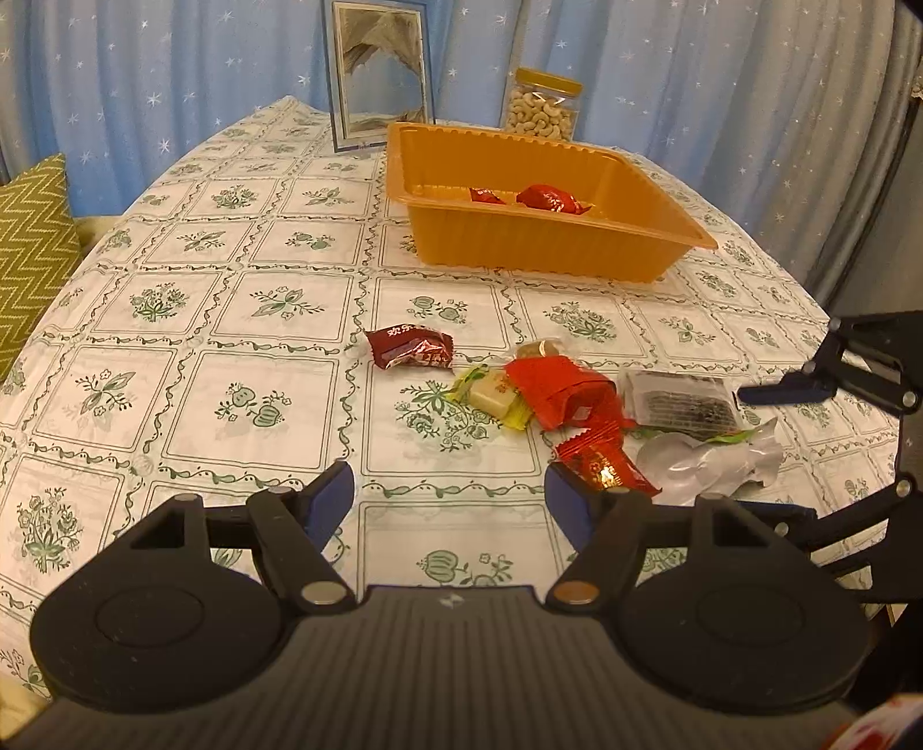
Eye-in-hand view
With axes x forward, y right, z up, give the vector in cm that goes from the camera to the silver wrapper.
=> 18.9, 12.9, -4.9
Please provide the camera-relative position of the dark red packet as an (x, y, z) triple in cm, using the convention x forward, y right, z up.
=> 23.3, -2.2, 1.1
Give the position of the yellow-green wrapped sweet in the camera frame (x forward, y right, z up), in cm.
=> 22.0, 2.1, -1.6
